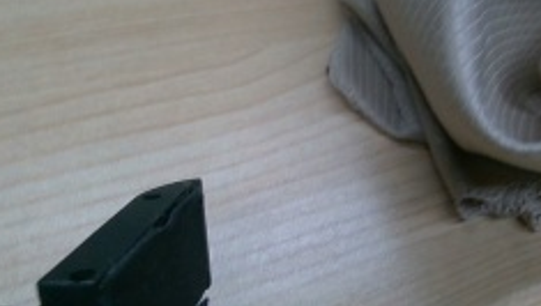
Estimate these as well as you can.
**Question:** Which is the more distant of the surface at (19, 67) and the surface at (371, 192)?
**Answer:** The surface at (19, 67)

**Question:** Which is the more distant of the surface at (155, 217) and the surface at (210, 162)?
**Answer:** The surface at (210, 162)

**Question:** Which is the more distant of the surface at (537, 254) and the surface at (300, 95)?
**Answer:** The surface at (300, 95)

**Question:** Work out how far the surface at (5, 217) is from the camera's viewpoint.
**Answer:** About 13.9 centimetres

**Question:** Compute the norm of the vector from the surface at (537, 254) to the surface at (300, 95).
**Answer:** About 8.2 centimetres

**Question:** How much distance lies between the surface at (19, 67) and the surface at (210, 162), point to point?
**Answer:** About 7.1 centimetres

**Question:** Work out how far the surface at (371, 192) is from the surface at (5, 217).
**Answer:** About 9.5 centimetres

